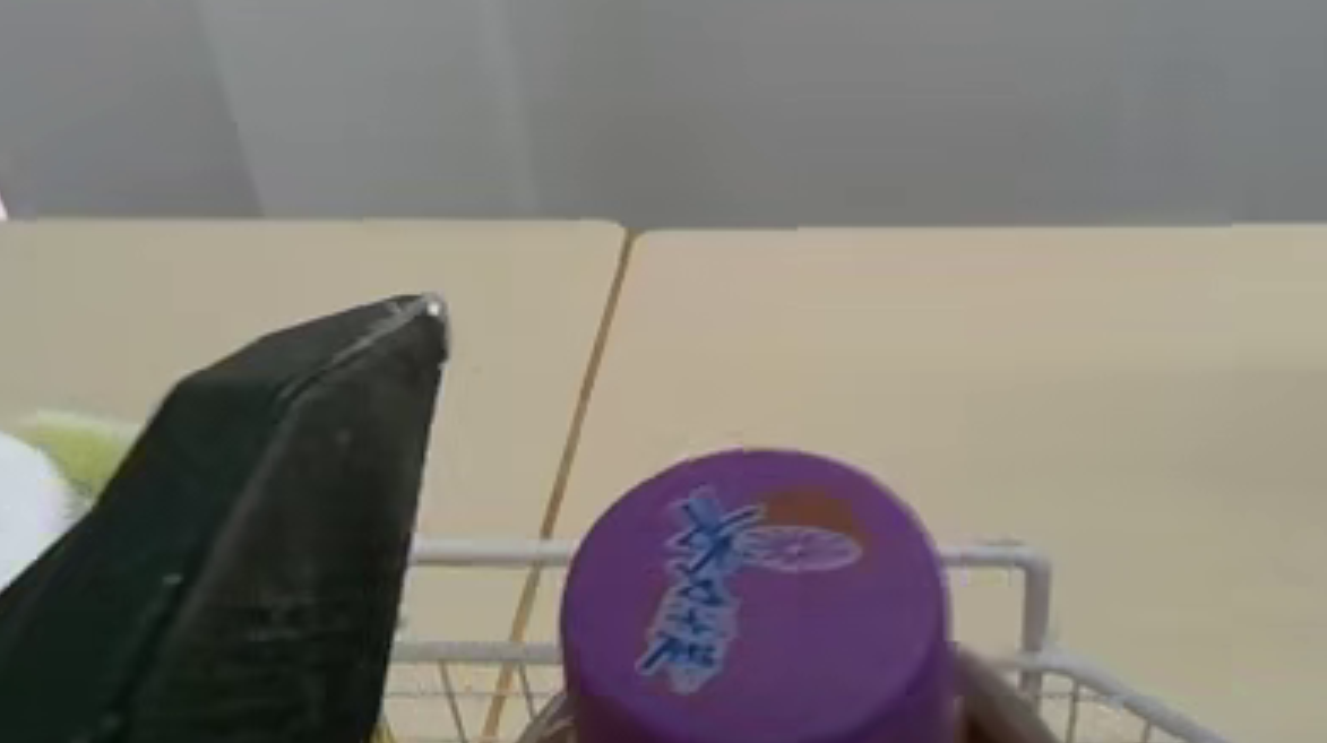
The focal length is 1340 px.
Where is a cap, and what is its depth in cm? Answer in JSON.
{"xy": [755, 605], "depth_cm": 9.6}
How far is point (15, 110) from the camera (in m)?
0.84
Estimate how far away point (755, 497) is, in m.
0.10
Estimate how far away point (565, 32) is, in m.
0.82
